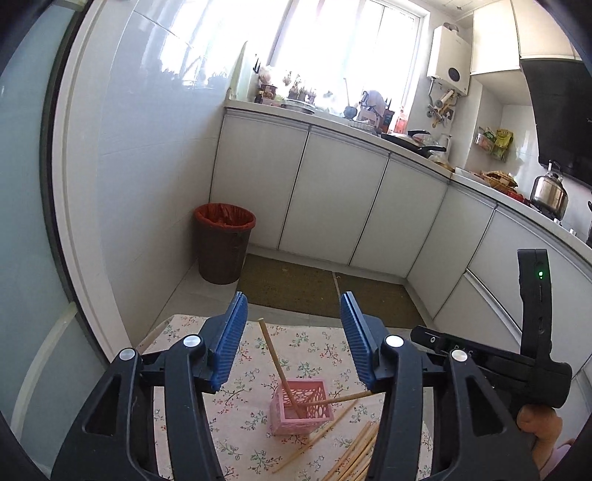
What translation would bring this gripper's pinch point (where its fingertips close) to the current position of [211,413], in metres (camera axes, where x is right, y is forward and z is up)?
(-0.145, 0.160, -0.260)

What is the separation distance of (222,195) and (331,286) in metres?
0.729

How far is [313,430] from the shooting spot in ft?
0.917

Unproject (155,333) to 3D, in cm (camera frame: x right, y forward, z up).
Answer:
(-32.6, 42.7, -21.1)

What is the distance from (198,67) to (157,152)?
310mm

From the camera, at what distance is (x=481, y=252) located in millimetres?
743

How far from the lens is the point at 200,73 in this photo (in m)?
0.539

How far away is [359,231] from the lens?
1.165 meters

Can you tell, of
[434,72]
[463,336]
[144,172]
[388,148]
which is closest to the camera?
[144,172]

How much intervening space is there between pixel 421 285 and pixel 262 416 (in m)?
1.125

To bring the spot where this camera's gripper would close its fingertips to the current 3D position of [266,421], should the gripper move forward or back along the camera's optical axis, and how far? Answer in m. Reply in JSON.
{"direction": "forward", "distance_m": 0.176}

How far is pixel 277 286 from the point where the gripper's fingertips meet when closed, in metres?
0.963

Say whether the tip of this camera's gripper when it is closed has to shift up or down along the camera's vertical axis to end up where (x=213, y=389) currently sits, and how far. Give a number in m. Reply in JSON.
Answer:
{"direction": "down", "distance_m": 0.017}

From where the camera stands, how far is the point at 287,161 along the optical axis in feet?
3.296

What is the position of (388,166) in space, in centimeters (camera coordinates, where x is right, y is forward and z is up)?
(45.0, 100.8, 36.8)

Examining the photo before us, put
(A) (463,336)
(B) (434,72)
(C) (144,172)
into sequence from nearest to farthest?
(C) (144,172) → (A) (463,336) → (B) (434,72)

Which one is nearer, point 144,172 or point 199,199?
point 144,172

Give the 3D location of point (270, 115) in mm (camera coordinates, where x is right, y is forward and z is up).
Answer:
(-115, 907, 566)

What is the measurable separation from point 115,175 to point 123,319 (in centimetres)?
38.5

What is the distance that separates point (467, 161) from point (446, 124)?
400 millimetres

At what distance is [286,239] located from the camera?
3.901ft

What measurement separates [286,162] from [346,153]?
27.9cm

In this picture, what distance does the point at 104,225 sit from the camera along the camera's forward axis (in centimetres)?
35.9

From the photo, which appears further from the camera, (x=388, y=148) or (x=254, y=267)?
(x=254, y=267)

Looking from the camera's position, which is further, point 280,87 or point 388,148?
point 280,87

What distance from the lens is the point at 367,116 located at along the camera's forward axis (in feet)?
4.373

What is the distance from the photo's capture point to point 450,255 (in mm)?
949
